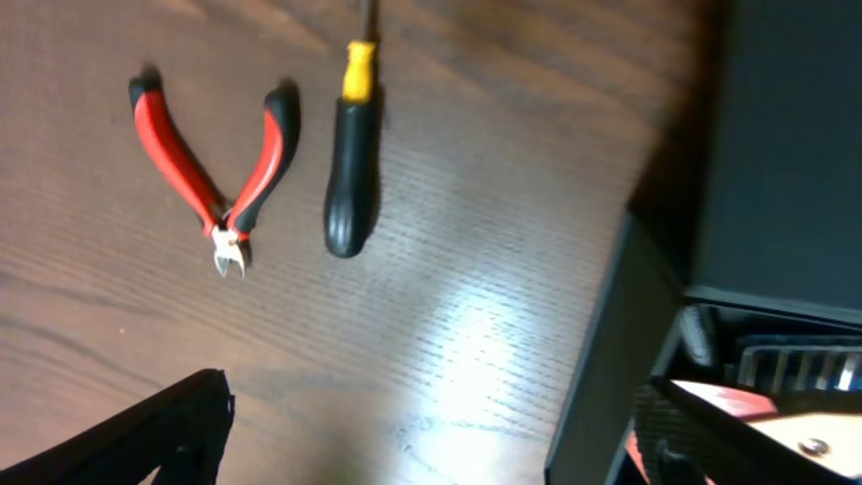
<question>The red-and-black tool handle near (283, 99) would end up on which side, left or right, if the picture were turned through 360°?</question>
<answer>Left.</answer>
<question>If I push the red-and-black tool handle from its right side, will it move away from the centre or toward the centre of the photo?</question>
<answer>Away from the centre.</answer>
